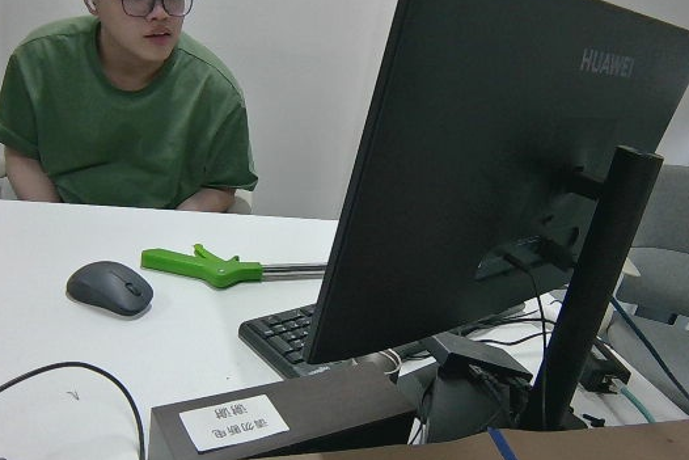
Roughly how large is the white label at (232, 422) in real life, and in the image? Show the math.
True size: about 7.7 cm
Edges: (189, 432), (278, 413)
Size in pixels = sqrt((278 - 189)^2 + (432 - 413)^2) = 91 px
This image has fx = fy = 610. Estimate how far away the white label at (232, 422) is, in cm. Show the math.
Depth = focal length * true size / size in pixels = 610 * 7.7 / 91 = 51.6 cm
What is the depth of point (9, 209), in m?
0.916
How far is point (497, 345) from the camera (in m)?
0.843
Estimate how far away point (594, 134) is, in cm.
58.9
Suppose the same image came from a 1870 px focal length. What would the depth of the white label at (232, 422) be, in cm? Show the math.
Depth = focal length * true size / size in pixels = 1870 * 7.7 / 91 = 158.2 cm
